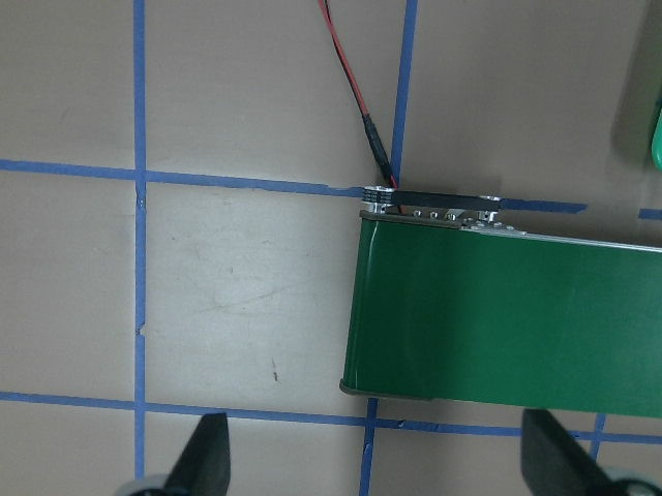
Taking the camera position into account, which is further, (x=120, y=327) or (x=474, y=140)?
(x=120, y=327)

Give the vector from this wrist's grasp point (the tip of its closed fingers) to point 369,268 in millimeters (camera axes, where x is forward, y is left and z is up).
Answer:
(236, -17, 42)

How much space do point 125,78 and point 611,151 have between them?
0.45 metres

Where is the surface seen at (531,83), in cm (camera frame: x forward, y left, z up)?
(43.5, -17.9, 15.1)

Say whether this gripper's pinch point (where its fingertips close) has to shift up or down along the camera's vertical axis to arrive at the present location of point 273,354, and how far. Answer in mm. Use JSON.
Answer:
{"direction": "down", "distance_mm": 49}

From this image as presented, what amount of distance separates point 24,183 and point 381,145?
33.7 cm

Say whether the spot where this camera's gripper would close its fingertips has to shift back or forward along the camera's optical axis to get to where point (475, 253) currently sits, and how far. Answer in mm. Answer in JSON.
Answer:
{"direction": "forward", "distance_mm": 233}

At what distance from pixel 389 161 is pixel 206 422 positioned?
0.35 m

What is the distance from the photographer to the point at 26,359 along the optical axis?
0.48m

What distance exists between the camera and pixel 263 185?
0.45 metres

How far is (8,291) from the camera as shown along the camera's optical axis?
0.47 metres

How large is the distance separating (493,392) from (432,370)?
0.188 ft

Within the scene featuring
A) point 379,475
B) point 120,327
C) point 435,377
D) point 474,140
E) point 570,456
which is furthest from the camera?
point 379,475

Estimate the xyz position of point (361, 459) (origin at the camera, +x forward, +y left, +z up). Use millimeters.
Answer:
(509, -29, -222)

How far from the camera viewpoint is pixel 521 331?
0.41m

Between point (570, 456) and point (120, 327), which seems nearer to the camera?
point (570, 456)

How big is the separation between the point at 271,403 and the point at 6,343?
273 millimetres

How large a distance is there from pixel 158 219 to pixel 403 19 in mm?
290

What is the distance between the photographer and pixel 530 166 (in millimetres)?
450

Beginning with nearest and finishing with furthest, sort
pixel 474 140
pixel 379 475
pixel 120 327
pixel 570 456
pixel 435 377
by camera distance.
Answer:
1. pixel 570 456
2. pixel 435 377
3. pixel 474 140
4. pixel 120 327
5. pixel 379 475

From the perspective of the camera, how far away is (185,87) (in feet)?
1.42

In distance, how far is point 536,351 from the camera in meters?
0.41

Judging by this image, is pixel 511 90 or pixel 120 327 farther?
pixel 120 327

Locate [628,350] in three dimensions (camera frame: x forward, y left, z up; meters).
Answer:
(0.412, -0.253, -0.087)

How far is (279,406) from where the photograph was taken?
497 millimetres

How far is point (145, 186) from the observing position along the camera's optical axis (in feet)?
1.48

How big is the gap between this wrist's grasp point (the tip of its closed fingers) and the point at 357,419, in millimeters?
360
